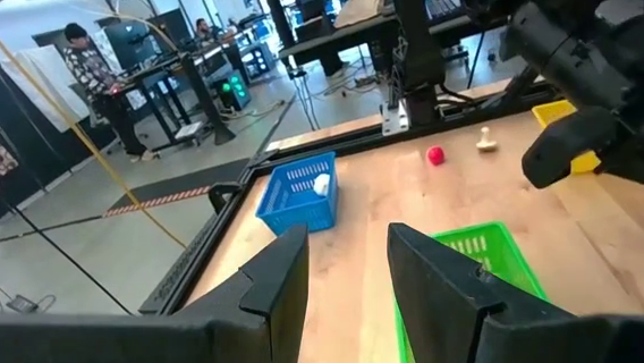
- Could you tell me how far apart the point at (354, 150) and the point at (145, 78) really are?
A: 4.0 m
B: 5.8 m
- A
- Distance from the point at (459, 82) to the point at (85, 67)?
A: 3.8 m
B: 2.3 m
- A
- Depth reading at the point at (127, 109)?
A: 6.4 m
B: 4.4 m
- B
- Estimate how far from the lens the point at (590, 231) is.
A: 0.2 m
B: 0.4 m
C: 0.7 m
- B
- What's the length of the vector from the point at (127, 109) to the point at (590, 231)?
A: 8.8 m
B: 4.9 m
- B
